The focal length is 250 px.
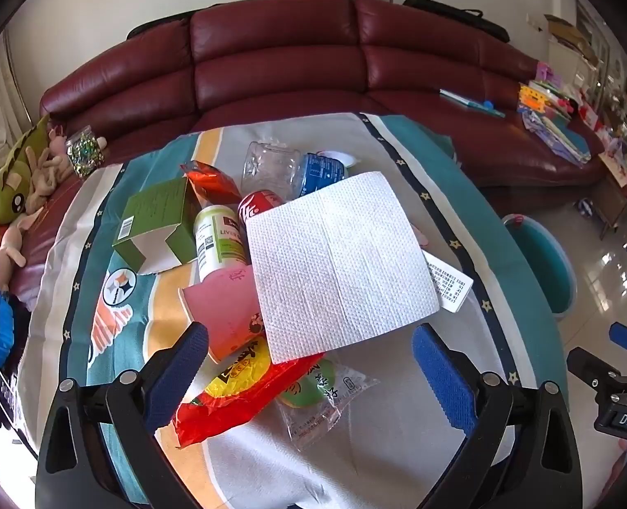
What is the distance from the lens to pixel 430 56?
2.685ft

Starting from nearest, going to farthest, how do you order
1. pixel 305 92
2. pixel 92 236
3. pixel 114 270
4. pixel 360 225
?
1. pixel 360 225
2. pixel 114 270
3. pixel 92 236
4. pixel 305 92

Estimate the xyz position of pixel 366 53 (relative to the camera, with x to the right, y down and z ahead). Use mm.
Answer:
(231, -866, 812)

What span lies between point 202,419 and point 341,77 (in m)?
1.11

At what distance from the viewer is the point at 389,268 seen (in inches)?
7.44

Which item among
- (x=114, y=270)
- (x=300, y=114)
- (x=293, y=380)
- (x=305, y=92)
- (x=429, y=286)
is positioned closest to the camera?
(x=293, y=380)

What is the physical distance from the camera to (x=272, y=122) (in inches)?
19.86

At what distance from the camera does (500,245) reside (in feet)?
0.92

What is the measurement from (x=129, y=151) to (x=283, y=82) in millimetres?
614

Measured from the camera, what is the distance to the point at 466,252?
0.27 meters

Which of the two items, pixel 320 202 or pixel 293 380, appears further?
pixel 320 202

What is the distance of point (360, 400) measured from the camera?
0.19 metres

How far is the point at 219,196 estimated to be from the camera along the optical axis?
0.30 metres

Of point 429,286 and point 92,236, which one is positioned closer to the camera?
point 429,286

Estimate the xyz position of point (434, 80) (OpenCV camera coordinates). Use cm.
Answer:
(56.7, -81.3, 86.9)

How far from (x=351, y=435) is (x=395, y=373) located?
6.8cm

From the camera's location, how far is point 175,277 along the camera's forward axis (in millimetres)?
264

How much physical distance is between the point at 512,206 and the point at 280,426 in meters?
1.08

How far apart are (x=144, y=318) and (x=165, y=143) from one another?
0.62 meters

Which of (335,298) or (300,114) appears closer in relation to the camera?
(335,298)

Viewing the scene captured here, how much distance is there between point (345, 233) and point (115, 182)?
0.59 metres

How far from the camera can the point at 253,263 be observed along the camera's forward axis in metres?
0.20

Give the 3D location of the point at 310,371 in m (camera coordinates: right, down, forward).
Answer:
(-0.002, 0.086, 0.171)
